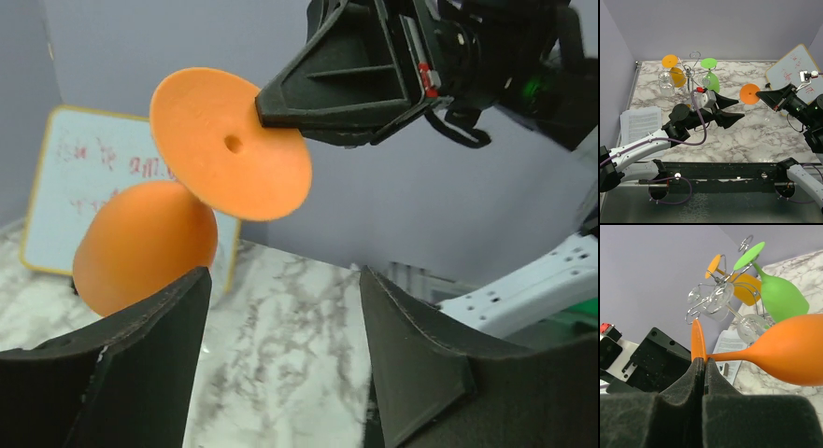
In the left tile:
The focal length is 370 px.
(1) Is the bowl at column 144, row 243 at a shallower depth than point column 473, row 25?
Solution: Yes
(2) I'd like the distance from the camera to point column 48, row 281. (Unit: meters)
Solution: 0.601 meters
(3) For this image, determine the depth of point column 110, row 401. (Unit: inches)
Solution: 2.8 inches
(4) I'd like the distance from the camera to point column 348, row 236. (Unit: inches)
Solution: 30.7 inches
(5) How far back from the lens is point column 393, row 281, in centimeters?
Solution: 74.3 centimeters
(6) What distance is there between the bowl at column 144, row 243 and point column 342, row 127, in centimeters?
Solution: 12.3 centimeters
